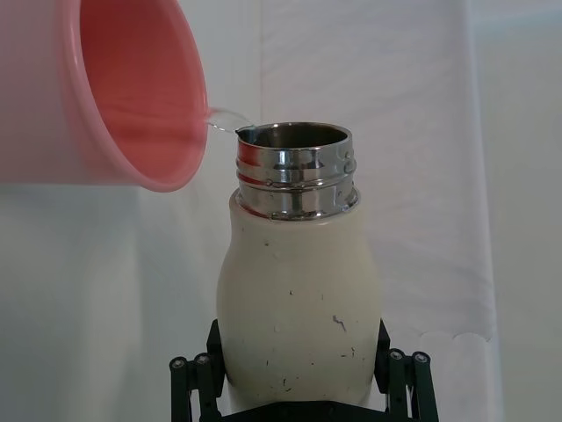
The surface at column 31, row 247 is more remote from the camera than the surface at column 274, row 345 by 0.027 metres.
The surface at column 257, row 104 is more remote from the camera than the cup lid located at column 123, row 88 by 0.370 metres.
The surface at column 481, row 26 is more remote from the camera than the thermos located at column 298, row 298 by 0.448 metres.
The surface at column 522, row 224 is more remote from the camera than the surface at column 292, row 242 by 0.406 metres.
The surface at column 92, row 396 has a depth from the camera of 0.181 metres.
